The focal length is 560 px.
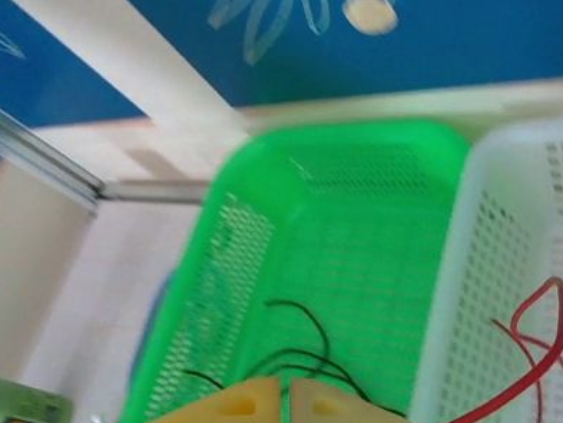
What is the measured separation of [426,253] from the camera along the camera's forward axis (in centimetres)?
51.1

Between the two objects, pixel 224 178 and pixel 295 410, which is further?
pixel 224 178

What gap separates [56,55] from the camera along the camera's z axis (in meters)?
0.563

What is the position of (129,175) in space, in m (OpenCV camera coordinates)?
(-0.223, -0.053, 0.825)

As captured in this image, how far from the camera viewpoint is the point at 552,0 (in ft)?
1.068

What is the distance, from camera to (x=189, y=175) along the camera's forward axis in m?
0.753

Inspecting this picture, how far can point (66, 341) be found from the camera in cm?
72.4

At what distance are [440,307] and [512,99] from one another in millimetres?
166

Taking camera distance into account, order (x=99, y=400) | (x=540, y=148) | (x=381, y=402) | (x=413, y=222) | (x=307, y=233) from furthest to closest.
(x=99, y=400) → (x=307, y=233) → (x=413, y=222) → (x=381, y=402) → (x=540, y=148)

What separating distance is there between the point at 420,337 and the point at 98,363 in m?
0.399

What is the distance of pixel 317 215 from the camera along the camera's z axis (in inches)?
23.50

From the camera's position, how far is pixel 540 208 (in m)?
0.444

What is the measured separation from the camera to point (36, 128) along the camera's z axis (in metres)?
0.763

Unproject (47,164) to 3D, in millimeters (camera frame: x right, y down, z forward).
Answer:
(-342, -69, 820)

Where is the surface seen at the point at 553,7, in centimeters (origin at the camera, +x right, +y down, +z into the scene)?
(16.1, -12.0, 33.0)

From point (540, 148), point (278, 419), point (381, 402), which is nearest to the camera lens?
point (278, 419)

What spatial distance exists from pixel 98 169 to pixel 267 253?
37.1cm

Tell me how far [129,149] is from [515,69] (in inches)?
19.67

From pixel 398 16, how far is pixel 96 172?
60.4 centimetres

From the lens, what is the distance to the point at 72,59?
0.564 metres

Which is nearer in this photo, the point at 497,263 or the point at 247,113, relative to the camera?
the point at 497,263

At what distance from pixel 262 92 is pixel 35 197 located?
0.475m

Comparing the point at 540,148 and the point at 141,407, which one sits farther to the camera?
the point at 141,407
